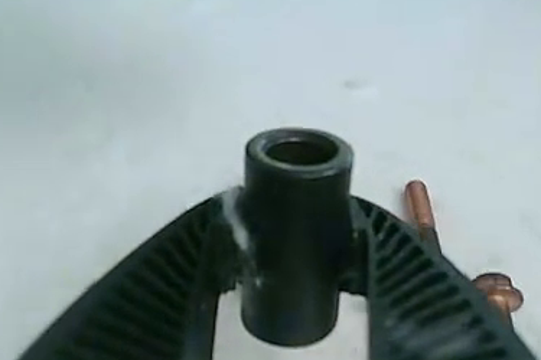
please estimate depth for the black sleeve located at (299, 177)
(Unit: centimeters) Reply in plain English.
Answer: The depth of the black sleeve located at (299, 177) is 11.1 cm.
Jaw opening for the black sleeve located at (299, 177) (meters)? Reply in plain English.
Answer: In reality, the black sleeve located at (299, 177) is 0.022 m wide.
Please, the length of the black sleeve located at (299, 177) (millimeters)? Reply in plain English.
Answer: The maximum extent of the black sleeve located at (299, 177) is roughly 41 mm.
